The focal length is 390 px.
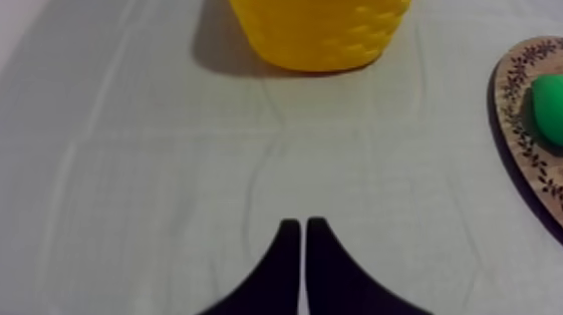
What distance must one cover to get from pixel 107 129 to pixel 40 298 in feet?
0.580

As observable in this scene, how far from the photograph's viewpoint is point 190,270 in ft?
0.872

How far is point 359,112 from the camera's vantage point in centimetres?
34.9

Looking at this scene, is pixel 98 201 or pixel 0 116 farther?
pixel 0 116

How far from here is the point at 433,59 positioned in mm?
393

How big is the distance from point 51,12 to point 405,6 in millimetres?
531

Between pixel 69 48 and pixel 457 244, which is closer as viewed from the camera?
pixel 457 244

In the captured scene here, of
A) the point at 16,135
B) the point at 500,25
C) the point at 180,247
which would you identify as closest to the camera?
the point at 180,247

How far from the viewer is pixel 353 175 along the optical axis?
0.308 meters

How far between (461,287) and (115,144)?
1.051 ft

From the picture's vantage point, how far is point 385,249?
26.7 centimetres

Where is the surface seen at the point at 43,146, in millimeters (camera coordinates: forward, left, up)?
(355, 252, 12)

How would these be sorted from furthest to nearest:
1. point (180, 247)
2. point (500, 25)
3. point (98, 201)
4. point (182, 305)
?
point (500, 25), point (98, 201), point (180, 247), point (182, 305)

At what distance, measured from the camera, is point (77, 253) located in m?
0.278

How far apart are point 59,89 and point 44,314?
0.888 ft

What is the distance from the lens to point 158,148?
0.339 meters

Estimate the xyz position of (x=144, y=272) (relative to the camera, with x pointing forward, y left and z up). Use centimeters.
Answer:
(26.6, 10.2, -8.5)

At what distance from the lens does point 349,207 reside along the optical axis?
11.46 inches

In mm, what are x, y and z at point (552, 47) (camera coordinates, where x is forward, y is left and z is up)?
(390, -342, 141)

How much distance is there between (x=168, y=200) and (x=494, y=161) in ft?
0.928

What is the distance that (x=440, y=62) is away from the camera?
1.277ft

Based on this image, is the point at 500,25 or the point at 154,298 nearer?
the point at 154,298

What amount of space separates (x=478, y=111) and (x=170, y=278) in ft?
1.027
